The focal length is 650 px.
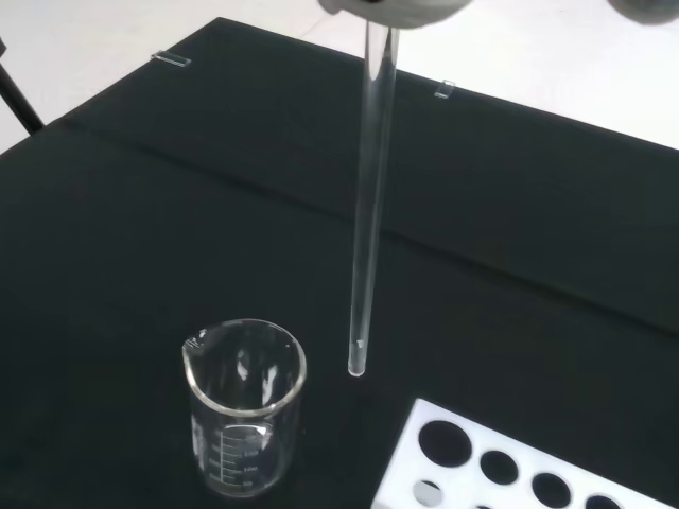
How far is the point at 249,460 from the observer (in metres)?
0.381

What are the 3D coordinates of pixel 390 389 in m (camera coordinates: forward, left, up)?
(0.487, -0.036, -0.101)

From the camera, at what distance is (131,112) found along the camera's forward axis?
72.6 centimetres

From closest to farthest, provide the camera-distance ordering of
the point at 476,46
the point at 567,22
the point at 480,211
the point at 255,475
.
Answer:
the point at 255,475, the point at 480,211, the point at 476,46, the point at 567,22

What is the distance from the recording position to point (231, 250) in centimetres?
57.9

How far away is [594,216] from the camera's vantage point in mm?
684

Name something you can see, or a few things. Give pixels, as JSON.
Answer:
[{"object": "rod", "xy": [369, 212]}, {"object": "beaker", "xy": [244, 406]}]

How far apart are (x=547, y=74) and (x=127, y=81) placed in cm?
56.3

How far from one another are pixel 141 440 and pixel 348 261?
238mm

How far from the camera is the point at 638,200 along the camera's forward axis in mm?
716

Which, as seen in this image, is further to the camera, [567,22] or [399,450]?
[567,22]

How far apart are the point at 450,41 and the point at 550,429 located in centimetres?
65.7

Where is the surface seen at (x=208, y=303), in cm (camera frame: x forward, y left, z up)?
(52.9, 10.9, -4.0)

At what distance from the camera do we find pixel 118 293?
526 mm

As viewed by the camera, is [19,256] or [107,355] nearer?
[107,355]

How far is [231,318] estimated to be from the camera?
520mm

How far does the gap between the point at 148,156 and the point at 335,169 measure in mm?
194

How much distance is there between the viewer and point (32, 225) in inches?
22.54
